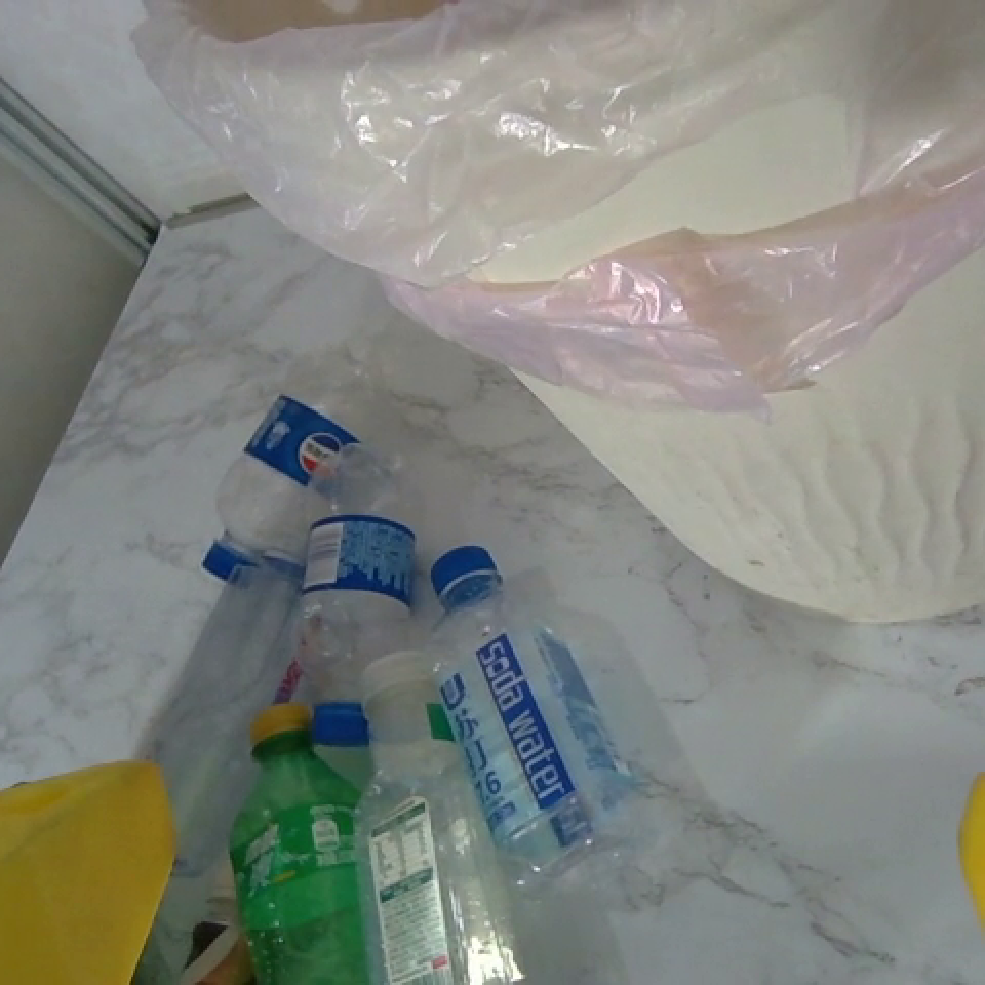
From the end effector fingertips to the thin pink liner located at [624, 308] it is 85 millimeters.
